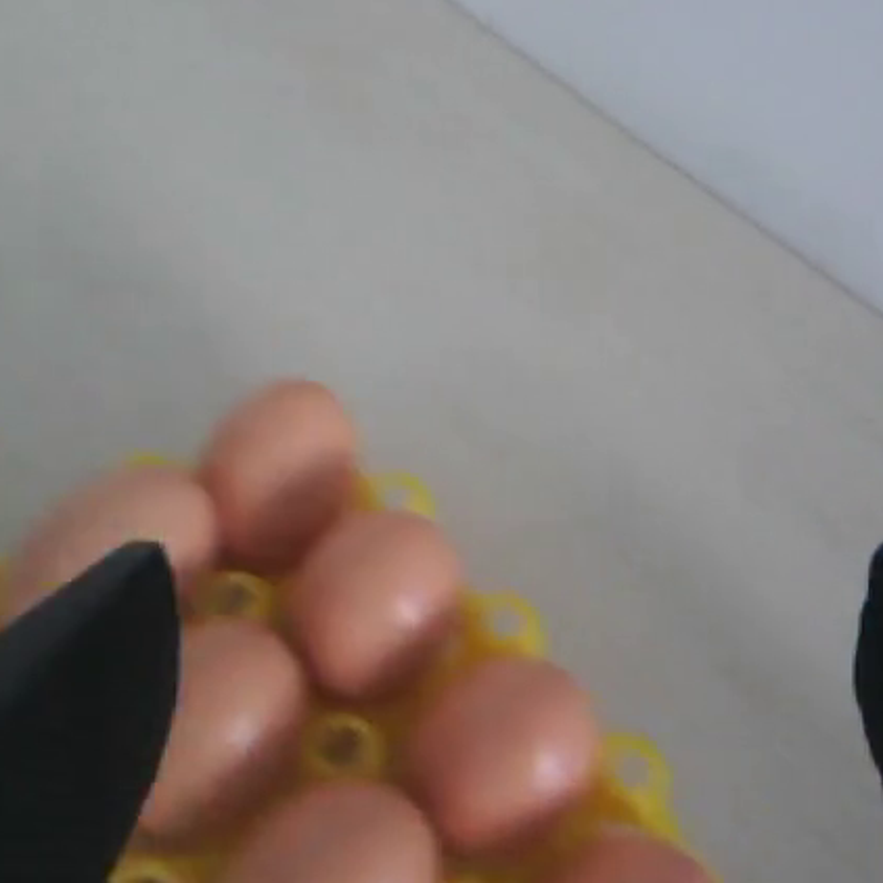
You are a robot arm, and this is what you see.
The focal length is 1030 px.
**Question:** A crop window is centered on the front-row egg @ (160, 505). To re-center it on the brown egg @ (505, 748), which way should it slide, left or right?
**Answer:** right

**Question:** A cursor meant for the front-row egg @ (160, 505) was placed on the brown egg @ (505, 748) by mistake. Which direction, as seen in this photo, corrects it: left or right?
**Answer:** left

**Question:** Suppose a haze effect is added that grows stronger toward the bottom of the picture; which of the brown egg @ (505, 748) or the front-row egg @ (160, 505) looks hazier?
**Answer:** the brown egg

**Question:** Treating the image as a 2D array with row 0 at the bottom, is the brown egg @ (505, 748) in a higher-numbered row than the front-row egg @ (160, 505)?
**Answer:** no

